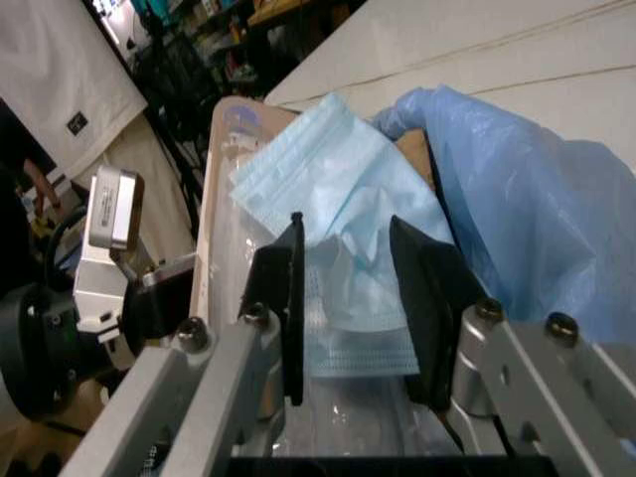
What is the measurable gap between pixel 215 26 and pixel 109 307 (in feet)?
11.356

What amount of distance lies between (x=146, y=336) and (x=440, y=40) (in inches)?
15.85

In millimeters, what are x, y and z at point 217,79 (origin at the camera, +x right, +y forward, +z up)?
(-939, 3158, 1194)

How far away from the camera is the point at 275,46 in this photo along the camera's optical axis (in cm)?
199.9

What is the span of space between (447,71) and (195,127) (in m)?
3.068

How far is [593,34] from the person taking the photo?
26.2 centimetres

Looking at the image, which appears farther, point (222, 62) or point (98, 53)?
point (222, 62)

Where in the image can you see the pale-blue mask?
(328, 189)

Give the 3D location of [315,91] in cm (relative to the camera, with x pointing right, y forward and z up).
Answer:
(0.5, 51.3, 17.9)

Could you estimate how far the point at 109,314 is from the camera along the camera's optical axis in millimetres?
217

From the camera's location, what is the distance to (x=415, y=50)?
1.363 ft

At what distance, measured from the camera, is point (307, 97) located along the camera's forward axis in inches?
20.31

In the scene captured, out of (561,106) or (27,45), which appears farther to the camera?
(27,45)

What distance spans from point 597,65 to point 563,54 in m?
0.034

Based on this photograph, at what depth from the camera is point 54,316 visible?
212mm

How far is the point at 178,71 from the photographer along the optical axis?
124.28 inches

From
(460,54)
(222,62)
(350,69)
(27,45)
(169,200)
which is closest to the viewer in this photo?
(460,54)

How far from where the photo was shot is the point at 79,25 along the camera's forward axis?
0.883m

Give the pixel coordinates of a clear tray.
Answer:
(221,200)
